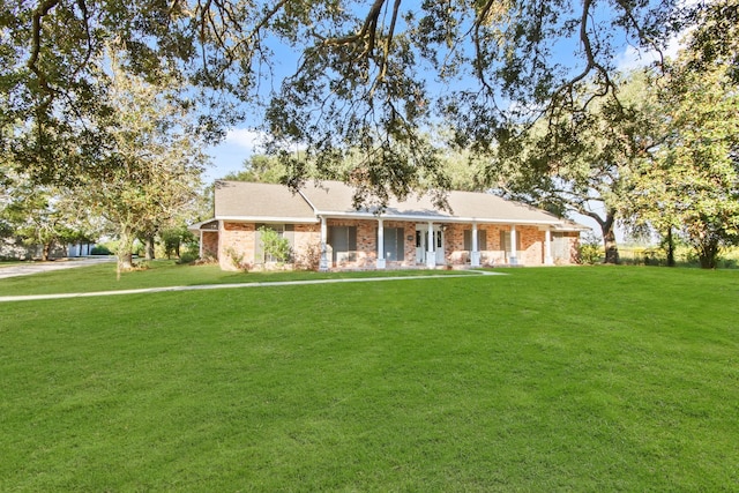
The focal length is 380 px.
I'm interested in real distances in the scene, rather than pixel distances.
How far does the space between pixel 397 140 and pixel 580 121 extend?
11.7ft

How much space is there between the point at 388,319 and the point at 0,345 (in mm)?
6287

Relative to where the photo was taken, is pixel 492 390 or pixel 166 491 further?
pixel 492 390

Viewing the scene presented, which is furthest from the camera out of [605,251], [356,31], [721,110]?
[605,251]

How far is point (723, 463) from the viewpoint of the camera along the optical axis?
3.24 meters

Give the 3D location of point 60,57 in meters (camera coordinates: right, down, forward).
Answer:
(-5.02, -3.08, 6.25)

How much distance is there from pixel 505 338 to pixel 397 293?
11.6ft

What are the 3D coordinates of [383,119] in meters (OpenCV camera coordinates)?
(0.31, -2.69, 8.14)

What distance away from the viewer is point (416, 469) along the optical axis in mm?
3141

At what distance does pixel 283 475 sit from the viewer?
308 cm

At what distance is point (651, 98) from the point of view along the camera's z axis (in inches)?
716

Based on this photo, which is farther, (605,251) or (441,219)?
(605,251)

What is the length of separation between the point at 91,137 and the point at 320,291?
18.6ft

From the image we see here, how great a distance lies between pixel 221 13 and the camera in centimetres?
736

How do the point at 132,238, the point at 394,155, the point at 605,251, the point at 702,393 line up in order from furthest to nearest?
the point at 605,251 > the point at 132,238 > the point at 394,155 > the point at 702,393

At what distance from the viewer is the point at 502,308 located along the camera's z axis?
7.99 metres

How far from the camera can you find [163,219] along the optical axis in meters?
21.8

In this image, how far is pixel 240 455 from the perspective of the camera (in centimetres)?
333

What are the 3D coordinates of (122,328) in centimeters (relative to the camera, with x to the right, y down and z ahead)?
(-441, 147, 688)

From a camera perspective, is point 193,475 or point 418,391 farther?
point 418,391

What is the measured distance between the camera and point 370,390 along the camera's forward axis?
4.53m

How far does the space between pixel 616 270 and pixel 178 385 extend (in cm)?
1430

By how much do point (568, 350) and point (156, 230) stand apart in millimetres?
29238
